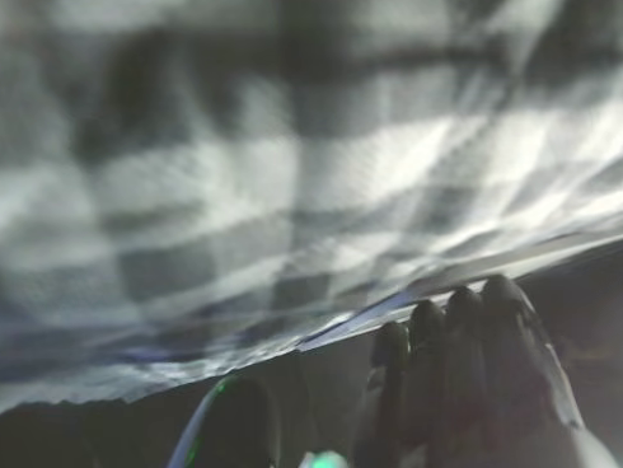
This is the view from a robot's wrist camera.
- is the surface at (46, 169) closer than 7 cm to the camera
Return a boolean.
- true
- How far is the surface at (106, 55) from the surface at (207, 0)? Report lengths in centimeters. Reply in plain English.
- The 3D distance between the surface at (106, 55) and the surface at (207, 0) comes to 1.2 cm.
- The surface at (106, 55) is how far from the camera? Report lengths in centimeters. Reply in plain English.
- From the viewpoint of this photo, the surface at (106, 55) is 4.7 cm away.
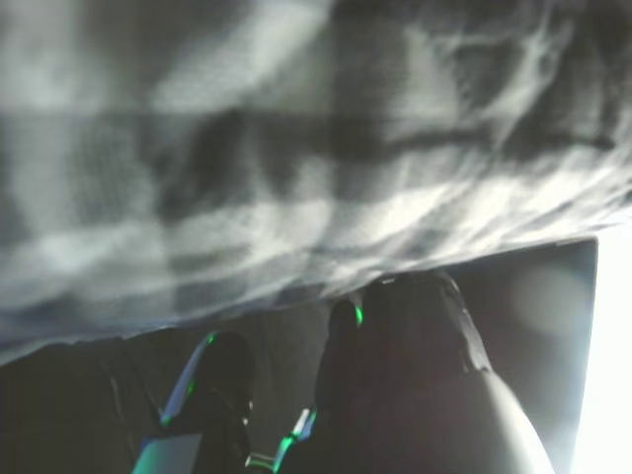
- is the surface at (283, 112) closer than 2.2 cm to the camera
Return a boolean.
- false
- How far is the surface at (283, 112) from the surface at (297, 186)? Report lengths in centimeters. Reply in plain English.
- The 3D distance between the surface at (283, 112) and the surface at (297, 186) comes to 1.0 cm.
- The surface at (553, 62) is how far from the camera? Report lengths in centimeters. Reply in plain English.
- From the viewpoint of this photo, the surface at (553, 62) is 6.1 cm away.
